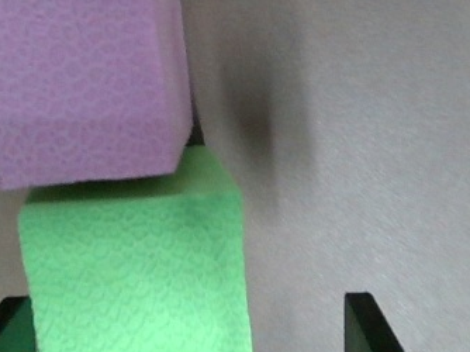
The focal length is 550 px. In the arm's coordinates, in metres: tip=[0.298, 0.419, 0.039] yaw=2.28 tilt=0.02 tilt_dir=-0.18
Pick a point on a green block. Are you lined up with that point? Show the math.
Green block: pixel (138, 306)
Where the gripper would land: (189, 301)
Error right in the image ≈ -0.013 m
Error up in the image ≈ 0.007 m
Image right, in the arm's axes = (cos(yaw), sin(yaw)) = (cos(2.28), sin(2.28)) = (-0.651, 0.759)
Image up, in the arm's axes = (-sin(yaw), cos(yaw)) = (-0.759, -0.651)
Move = error right · image right + error up · image up = -0.013 · (-0.651, 0.759) + 0.007 · (-0.759, -0.651) = (0.003, -0.014) m
New position = tip + move = (0.298, 0.419) + (0.003, -0.014) = (0.301, 0.405) m
Length of the move = √(0.003² + (-0.014)²) = 0.014 m
Lined up (within 0.02 m)? 0.014 < 0.02, so yes
